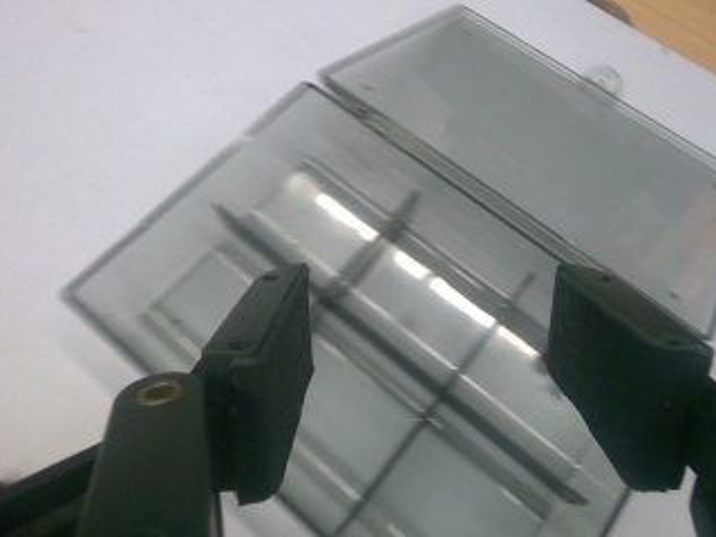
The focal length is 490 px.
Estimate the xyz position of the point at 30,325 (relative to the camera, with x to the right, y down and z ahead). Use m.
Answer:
(-0.137, 0.024, 0.208)

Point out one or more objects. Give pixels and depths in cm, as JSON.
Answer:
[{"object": "box", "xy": [374, 303], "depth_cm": 21.2}]

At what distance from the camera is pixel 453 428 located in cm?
19.3

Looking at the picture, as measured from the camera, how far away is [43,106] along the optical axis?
0.824 feet

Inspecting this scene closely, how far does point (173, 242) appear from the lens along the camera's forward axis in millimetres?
223

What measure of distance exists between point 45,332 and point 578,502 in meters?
0.225

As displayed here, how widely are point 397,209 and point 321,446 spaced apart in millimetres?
109

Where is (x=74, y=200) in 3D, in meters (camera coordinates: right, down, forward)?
(-0.132, -0.032, 0.231)

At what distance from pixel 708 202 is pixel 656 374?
0.214 meters

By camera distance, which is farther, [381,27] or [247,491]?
[381,27]

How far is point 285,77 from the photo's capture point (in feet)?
0.854

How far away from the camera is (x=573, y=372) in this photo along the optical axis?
0.297 ft

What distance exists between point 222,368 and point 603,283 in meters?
0.068

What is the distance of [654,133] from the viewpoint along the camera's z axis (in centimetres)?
24.7

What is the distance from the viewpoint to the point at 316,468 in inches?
7.39

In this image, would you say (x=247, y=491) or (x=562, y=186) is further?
(x=562, y=186)

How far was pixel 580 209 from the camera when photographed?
0.751 ft

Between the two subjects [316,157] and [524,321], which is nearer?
[524,321]
